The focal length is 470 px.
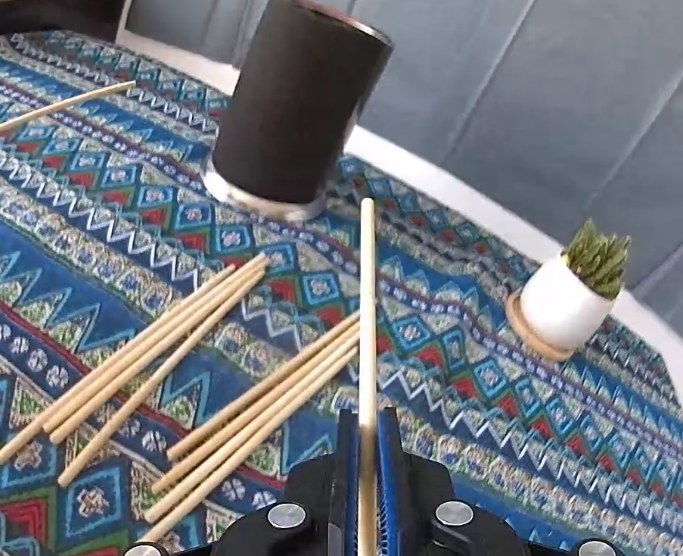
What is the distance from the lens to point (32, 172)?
0.299 metres

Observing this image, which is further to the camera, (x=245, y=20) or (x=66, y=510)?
(x=245, y=20)

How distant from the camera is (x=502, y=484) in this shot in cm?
25.7

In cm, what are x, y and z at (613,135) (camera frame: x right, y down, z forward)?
(34.6, -18.8, 50.6)

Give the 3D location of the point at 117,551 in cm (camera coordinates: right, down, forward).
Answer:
(-9.2, 10.8, 14.9)

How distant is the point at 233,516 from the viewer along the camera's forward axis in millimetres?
182

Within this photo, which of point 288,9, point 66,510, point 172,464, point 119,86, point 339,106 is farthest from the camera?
point 119,86

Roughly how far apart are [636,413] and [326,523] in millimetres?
438

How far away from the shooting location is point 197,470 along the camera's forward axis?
19.1 centimetres

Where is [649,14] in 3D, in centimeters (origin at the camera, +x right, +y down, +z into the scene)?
(37.4, -33.6, 41.5)

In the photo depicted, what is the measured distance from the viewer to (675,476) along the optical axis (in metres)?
0.335

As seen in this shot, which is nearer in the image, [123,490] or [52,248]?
[123,490]

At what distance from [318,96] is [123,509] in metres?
0.288

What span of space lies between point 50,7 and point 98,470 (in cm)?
66.6

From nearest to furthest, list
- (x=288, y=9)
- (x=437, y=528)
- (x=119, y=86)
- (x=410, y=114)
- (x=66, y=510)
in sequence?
(x=437, y=528), (x=66, y=510), (x=288, y=9), (x=119, y=86), (x=410, y=114)

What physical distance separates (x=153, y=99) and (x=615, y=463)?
581 millimetres

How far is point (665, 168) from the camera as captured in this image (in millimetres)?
496

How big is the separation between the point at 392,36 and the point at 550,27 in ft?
0.666

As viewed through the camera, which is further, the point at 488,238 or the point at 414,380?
the point at 488,238

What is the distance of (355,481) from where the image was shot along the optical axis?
9.1cm

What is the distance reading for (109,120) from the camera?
39.9 centimetres

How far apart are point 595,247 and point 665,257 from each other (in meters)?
0.310

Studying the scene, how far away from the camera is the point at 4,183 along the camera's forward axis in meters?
0.273
